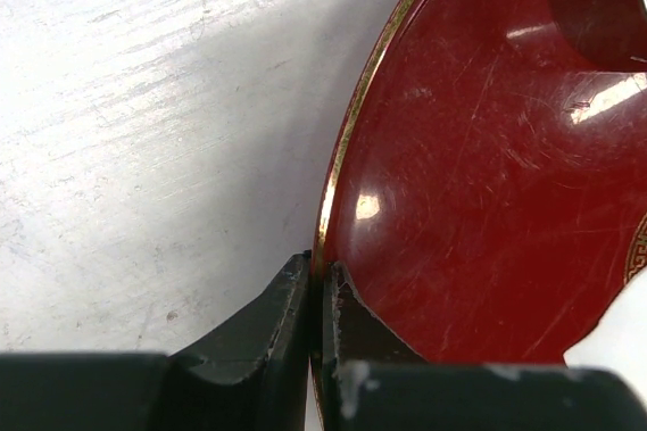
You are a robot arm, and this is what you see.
Would you need to slide right to line up with the red plate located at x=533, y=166?

yes

depth of the red plate

160 millimetres

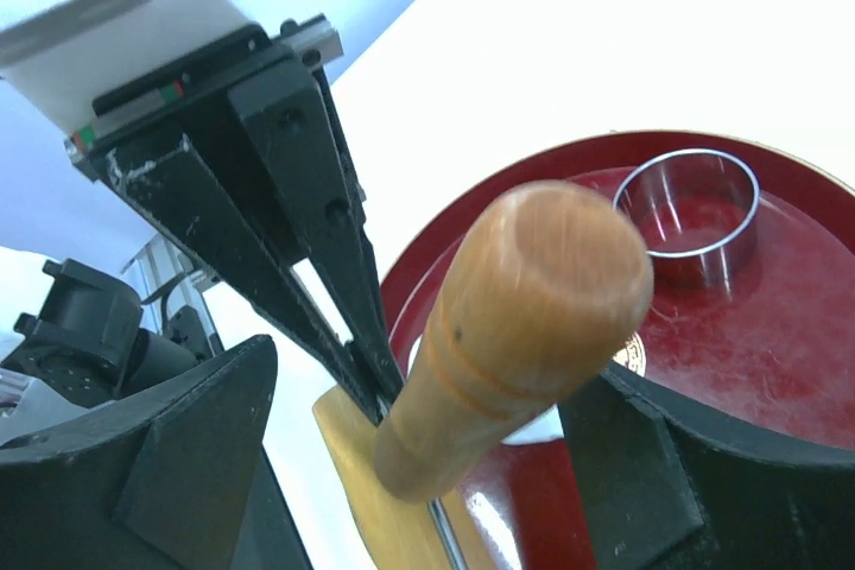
Would you need to slide right to line up with the wooden rolling pin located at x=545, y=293?

yes

depth of the red tray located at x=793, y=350

242 millimetres

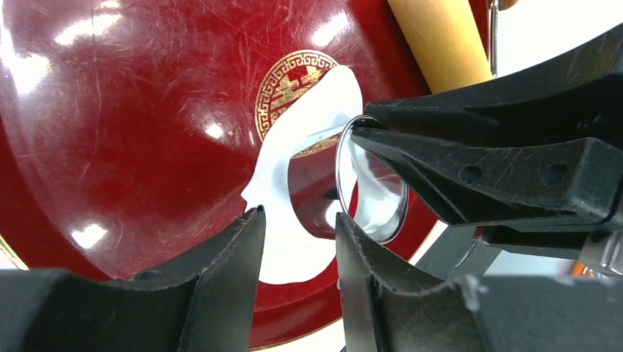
Would you need to slide right to line up with the red plate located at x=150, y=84?

no

depth of the wooden rolling pin located at x=436, y=21

189 millimetres

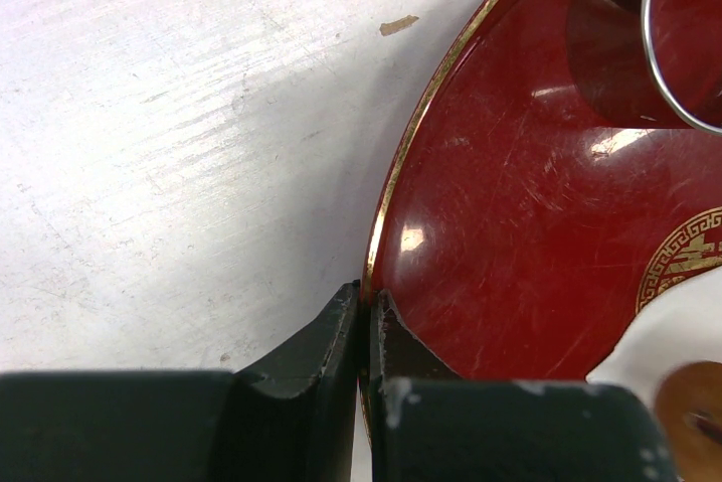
Would you need to slide right to line up with the red plate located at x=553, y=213?

yes

depth of the dough

186 millimetres

